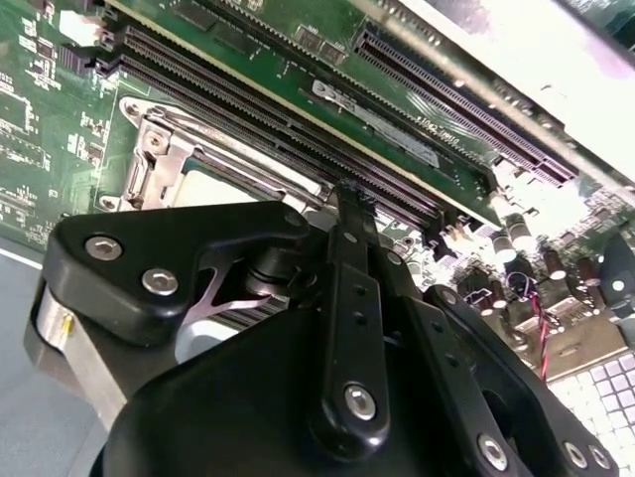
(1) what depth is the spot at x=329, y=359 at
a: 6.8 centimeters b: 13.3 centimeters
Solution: a: 6.8 centimeters
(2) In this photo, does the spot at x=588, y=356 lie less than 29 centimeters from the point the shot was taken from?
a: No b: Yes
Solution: b: Yes
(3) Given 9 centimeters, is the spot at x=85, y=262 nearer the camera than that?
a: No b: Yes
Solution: b: Yes
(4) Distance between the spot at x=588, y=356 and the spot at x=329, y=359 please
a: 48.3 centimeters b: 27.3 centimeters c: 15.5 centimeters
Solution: c: 15.5 centimeters
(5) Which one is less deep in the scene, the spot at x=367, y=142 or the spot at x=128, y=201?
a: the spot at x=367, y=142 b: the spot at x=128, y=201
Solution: a: the spot at x=367, y=142
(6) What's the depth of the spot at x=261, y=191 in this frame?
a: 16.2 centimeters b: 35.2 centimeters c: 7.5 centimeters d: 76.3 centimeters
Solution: a: 16.2 centimeters
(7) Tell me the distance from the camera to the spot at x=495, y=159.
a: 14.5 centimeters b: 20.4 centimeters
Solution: a: 14.5 centimeters
